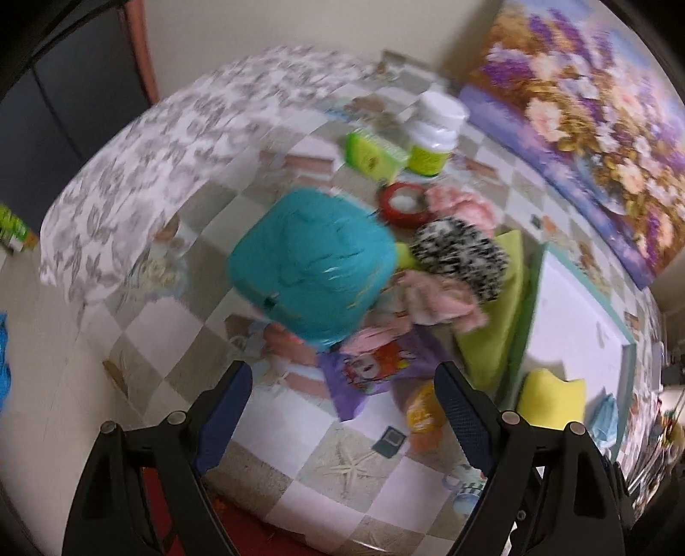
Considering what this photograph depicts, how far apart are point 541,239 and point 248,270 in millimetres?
354

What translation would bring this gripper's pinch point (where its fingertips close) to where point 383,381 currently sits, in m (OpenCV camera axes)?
(0.027, 0.022, 0.031)

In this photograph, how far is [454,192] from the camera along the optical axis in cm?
22.4

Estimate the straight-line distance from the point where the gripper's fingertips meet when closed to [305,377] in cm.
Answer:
7.6

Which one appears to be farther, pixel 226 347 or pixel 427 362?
pixel 226 347

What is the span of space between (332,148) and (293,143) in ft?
0.160

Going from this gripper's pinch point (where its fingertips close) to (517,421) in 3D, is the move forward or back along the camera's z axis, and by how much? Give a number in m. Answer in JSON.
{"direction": "back", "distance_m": 0.066}

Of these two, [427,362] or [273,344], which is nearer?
[427,362]

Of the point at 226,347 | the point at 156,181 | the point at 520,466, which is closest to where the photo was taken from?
the point at 520,466

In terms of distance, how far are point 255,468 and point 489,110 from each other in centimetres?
56.5

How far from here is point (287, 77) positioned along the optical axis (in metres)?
0.347

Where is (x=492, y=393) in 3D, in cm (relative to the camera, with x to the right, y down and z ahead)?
(13.9, 9.2, 20.2)

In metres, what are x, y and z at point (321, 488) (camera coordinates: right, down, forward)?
(-0.016, 0.152, 0.163)

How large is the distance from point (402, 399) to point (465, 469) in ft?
0.317

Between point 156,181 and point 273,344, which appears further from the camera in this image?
point 156,181

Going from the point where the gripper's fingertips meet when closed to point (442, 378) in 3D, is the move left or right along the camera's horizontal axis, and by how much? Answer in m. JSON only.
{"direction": "right", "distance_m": 0.044}

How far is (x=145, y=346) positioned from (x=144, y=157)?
0.904 ft

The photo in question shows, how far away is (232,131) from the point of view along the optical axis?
281mm

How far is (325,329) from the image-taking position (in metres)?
0.127

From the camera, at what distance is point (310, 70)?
1.191 ft

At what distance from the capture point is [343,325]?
0.129 meters

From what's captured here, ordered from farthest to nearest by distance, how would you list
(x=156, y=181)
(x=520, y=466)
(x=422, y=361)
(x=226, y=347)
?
(x=156, y=181) > (x=226, y=347) > (x=422, y=361) > (x=520, y=466)

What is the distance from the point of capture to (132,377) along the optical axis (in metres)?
0.171

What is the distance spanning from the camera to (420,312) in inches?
5.94

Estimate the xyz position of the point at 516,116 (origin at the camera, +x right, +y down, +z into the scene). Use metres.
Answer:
(0.291, -0.296, 0.288)

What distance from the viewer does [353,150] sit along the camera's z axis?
246 mm

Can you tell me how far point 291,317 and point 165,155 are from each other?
0.322 m
